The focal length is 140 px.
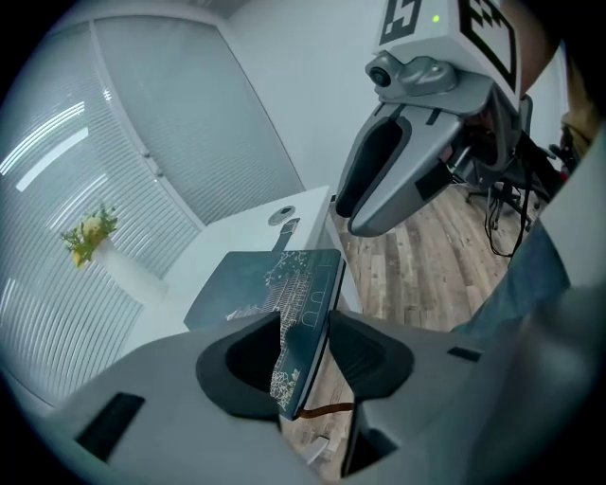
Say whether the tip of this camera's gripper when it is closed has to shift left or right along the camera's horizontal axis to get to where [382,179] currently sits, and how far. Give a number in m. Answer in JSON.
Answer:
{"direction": "right", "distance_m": 0.042}

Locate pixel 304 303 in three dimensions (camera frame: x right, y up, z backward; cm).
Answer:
(0.1, -5.0, -11.2)

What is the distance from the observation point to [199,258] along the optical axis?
1.150 feet

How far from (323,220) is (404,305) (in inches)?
29.34

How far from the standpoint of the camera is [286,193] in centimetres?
118.5

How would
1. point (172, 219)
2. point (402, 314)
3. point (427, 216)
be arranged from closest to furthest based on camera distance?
point (172, 219), point (402, 314), point (427, 216)

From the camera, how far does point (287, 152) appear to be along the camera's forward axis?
1.25m

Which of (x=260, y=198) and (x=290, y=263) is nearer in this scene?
(x=290, y=263)

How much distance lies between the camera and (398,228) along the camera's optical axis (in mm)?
1005

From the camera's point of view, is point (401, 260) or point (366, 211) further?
point (401, 260)

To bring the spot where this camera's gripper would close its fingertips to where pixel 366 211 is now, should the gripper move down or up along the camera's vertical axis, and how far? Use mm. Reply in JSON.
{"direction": "up", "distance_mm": 73}

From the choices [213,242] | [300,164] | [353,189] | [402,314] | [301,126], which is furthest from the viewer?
[300,164]

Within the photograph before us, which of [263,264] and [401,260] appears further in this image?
[401,260]

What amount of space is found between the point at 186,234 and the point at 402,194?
0.72 m

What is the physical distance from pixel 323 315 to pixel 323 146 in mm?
1454

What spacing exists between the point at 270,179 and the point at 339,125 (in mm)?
795

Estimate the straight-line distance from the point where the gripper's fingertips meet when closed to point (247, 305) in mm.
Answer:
66

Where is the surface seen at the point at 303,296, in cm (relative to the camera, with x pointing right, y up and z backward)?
(0.0, -4.6, -11.5)

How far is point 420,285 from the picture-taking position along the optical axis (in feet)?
2.16

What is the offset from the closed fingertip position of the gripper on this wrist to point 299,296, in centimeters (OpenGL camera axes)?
(-1.1, 0.8, -0.6)

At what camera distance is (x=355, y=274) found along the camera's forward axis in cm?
91.2

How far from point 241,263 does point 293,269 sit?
74 mm

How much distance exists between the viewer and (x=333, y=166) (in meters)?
1.31

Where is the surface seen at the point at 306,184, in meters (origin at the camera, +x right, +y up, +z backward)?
(0.027, 0.623, -1.468)

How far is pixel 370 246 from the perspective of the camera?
1.01 meters

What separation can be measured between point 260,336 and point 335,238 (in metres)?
0.33

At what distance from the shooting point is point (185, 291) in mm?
258
